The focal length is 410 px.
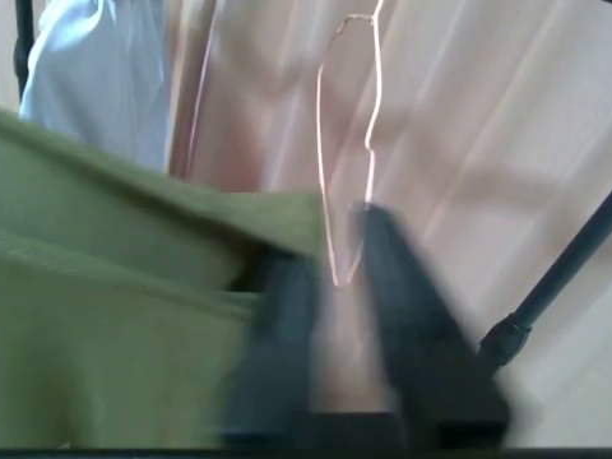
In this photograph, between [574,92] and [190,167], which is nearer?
[574,92]

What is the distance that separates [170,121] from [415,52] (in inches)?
17.10

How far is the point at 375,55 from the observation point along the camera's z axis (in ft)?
1.89

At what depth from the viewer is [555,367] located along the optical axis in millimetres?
790

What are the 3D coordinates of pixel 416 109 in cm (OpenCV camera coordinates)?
(16.1, -17.6, 60.2)

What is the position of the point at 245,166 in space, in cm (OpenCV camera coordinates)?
(-10.9, -11.4, 74.6)

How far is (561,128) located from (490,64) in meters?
0.13

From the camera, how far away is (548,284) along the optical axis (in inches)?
14.39

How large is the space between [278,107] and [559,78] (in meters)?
0.39

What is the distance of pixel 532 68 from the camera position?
52.6 centimetres

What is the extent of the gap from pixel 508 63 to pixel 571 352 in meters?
0.55

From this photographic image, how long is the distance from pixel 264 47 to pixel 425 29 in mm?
231

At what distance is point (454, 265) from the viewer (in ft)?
2.42

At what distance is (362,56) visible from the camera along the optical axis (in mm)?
582

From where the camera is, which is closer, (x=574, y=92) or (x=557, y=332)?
(x=574, y=92)

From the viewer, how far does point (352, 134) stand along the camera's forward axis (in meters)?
0.65

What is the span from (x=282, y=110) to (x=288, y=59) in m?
0.08

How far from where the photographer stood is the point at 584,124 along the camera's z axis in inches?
21.30

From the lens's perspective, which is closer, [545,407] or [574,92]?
[574,92]

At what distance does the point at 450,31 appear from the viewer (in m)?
0.53

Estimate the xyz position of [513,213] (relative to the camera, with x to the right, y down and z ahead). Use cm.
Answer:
(32.6, -2.5, 64.7)
